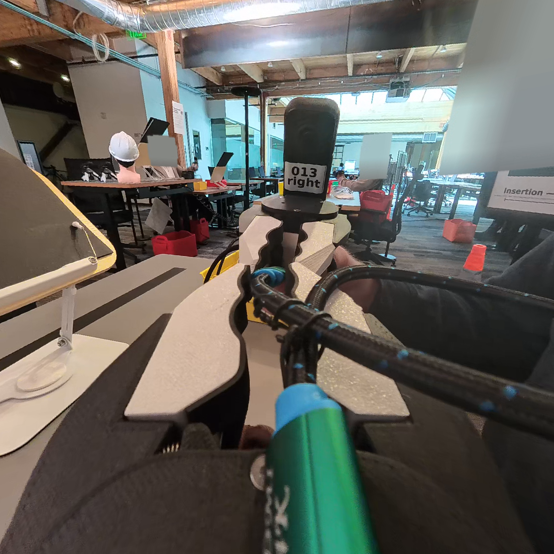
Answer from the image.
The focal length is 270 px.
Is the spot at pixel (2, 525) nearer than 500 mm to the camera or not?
Yes

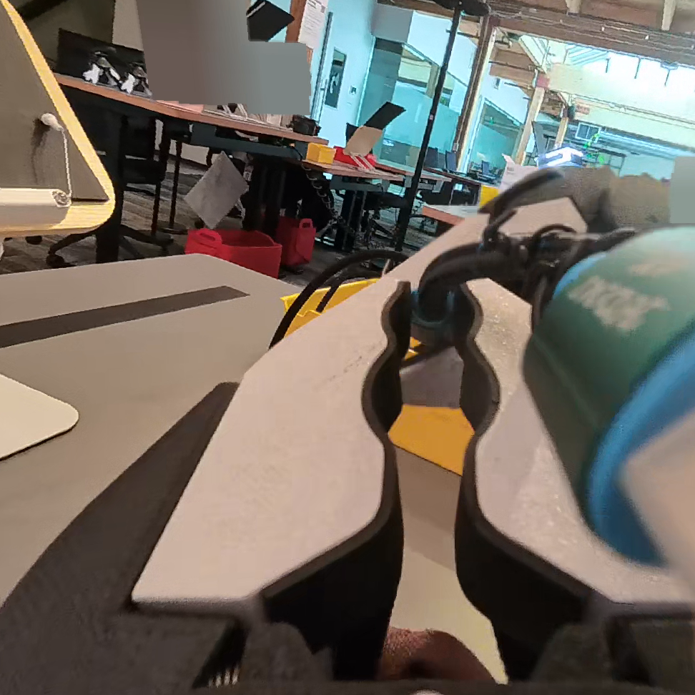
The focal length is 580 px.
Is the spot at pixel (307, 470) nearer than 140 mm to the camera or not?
Yes

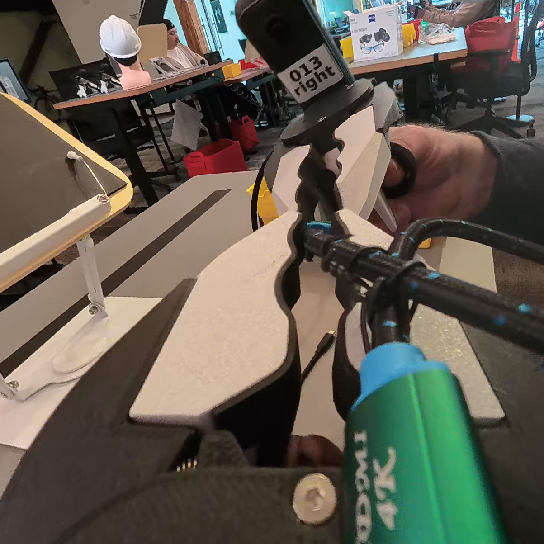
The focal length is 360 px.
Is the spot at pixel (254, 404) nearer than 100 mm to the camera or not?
Yes

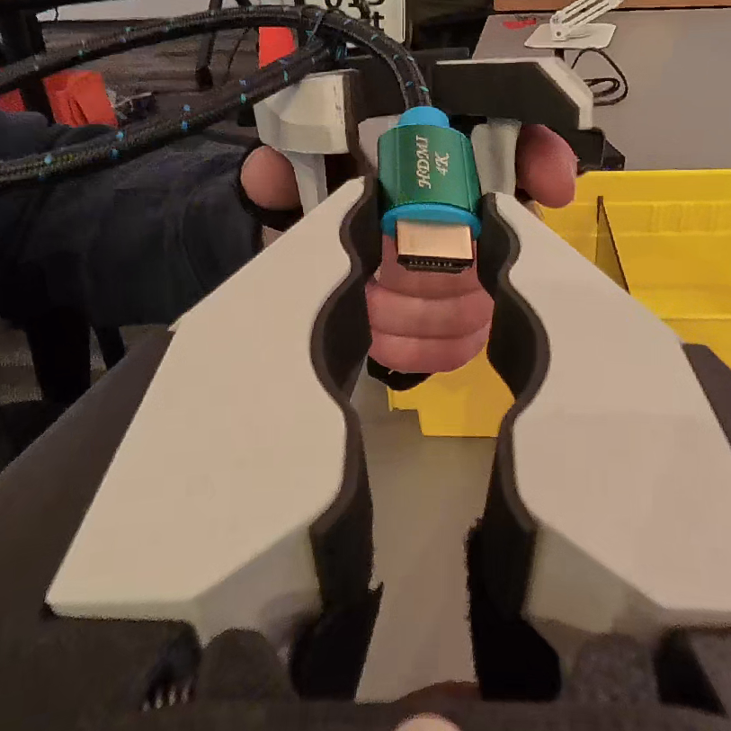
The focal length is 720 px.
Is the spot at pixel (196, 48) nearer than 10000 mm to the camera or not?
Yes

